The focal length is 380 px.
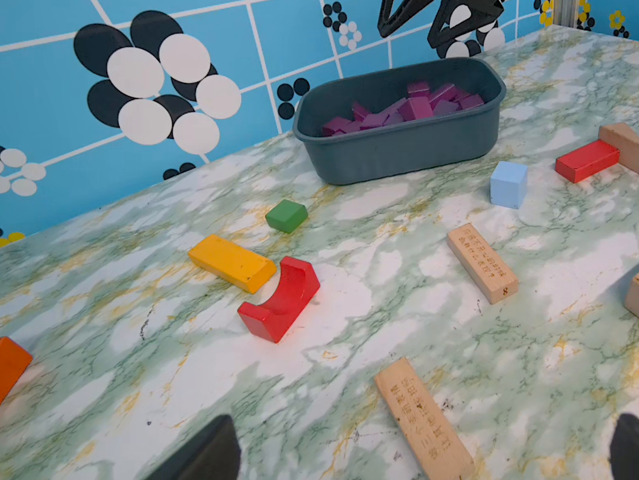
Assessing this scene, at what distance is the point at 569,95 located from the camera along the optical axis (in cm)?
45.6

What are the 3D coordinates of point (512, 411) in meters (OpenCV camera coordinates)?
(0.120, 0.100, 0.220)

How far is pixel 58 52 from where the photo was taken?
1.630ft

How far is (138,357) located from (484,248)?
293 mm

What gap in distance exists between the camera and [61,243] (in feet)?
1.733

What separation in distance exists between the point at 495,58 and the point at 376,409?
0.610m

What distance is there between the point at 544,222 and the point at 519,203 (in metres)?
0.030

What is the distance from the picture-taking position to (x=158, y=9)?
0.502 metres

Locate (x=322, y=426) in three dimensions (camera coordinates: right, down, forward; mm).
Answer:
(6, 111, 259)

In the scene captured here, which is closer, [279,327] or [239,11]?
[279,327]

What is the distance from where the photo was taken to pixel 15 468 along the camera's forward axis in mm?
320

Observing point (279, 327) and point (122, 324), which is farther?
point (122, 324)

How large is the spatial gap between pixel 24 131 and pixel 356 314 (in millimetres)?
444

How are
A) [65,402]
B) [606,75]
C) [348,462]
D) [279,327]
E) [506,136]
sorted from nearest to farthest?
[348,462] → [279,327] → [65,402] → [506,136] → [606,75]

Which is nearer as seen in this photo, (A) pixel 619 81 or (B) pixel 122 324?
(B) pixel 122 324

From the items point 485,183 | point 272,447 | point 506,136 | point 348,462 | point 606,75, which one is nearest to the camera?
point 348,462

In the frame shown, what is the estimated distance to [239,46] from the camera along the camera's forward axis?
547 mm

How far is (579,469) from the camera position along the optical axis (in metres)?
0.186

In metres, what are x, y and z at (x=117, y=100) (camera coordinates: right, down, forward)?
(-0.234, -0.162, 0.536)

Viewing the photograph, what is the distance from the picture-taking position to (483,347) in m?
0.255

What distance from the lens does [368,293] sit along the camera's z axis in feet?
1.069

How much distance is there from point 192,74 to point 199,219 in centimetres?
19.1

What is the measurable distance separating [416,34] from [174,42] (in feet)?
1.195
